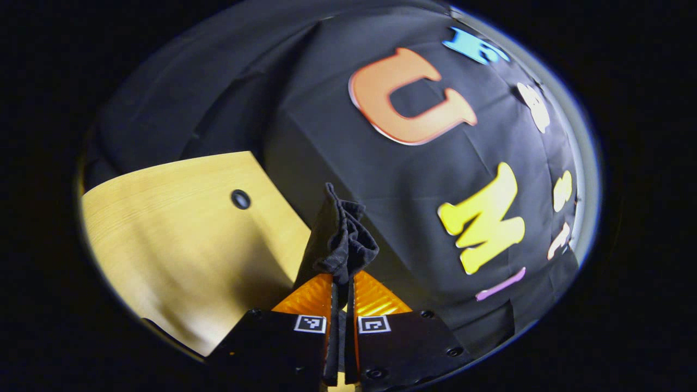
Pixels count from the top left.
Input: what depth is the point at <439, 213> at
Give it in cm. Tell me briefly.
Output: From the viewpoint of this photo, the point at <439, 213> is 40.7 cm away.
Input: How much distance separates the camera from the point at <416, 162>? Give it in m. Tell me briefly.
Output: The range from the camera to the point at <416, 162> is 0.378 m.
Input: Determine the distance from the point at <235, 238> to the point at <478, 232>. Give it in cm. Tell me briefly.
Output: Measured point to point, the point at <235, 238> and the point at <478, 232> are 62.5 cm apart.
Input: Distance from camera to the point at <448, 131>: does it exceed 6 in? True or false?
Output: True.
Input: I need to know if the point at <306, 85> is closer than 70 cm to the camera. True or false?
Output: True.
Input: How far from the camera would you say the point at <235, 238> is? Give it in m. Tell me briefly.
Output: The point at <235, 238> sits 0.268 m from the camera.
